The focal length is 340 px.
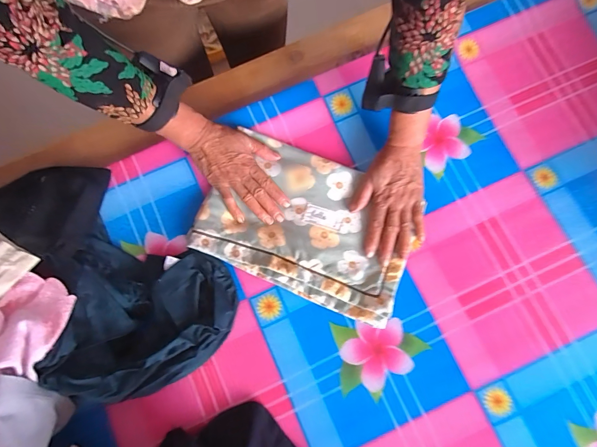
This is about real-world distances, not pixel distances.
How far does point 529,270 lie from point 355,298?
262mm

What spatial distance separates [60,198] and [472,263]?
1.966ft

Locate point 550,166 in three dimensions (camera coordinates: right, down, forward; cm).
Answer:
(39.9, -9.1, 54.6)

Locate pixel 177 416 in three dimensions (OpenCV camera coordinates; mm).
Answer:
(-168, 269, 476)

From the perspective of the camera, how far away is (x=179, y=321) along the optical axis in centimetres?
47.4

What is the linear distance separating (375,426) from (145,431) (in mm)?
317

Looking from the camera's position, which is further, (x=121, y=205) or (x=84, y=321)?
(x=121, y=205)

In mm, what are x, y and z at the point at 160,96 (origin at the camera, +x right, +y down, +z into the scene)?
(-176, -163, 436)

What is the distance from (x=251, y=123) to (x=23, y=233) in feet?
1.172

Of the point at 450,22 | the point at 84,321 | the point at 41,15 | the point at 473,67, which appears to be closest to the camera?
the point at 41,15

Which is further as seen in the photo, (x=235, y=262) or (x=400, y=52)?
(x=235, y=262)

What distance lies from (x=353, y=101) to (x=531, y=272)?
375 millimetres

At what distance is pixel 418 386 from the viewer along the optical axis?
484 mm

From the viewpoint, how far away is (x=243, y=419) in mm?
465

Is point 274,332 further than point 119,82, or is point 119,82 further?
point 274,332

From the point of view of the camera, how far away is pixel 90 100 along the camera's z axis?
0.386 meters

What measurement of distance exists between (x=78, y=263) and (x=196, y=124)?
0.256 metres

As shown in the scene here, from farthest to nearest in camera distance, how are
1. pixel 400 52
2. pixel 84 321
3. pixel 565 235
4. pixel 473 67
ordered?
pixel 473 67
pixel 565 235
pixel 84 321
pixel 400 52

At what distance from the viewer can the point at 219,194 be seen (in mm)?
529

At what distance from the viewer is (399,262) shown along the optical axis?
51.5 centimetres

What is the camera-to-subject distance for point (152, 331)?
480 millimetres

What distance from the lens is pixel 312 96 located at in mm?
564

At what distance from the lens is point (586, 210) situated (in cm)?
52.1
